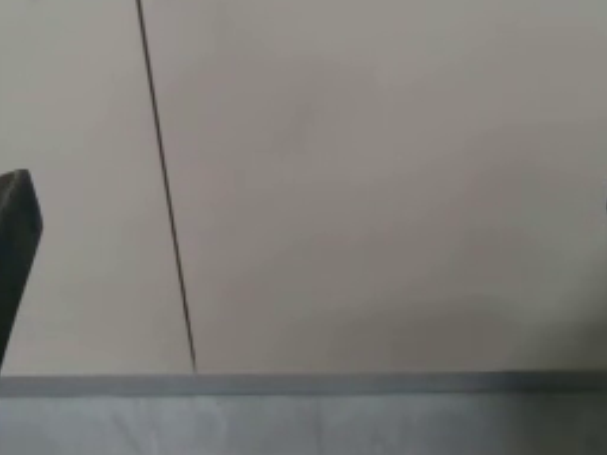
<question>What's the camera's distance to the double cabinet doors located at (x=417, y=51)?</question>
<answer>Depth: 484 millimeters.</answer>
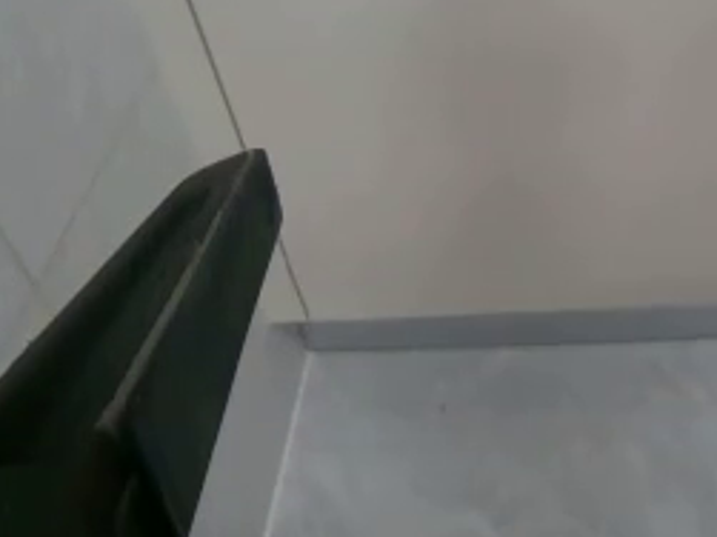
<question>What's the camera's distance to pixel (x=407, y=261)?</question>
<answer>Depth: 738 millimeters.</answer>
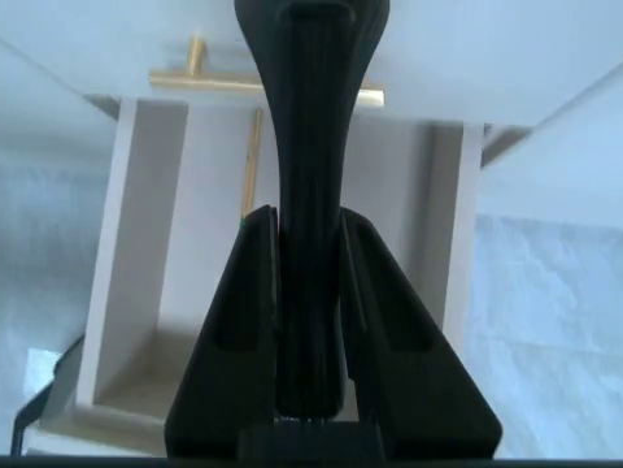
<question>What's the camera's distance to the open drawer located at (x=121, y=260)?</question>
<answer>Depth: 410 millimeters.</answer>
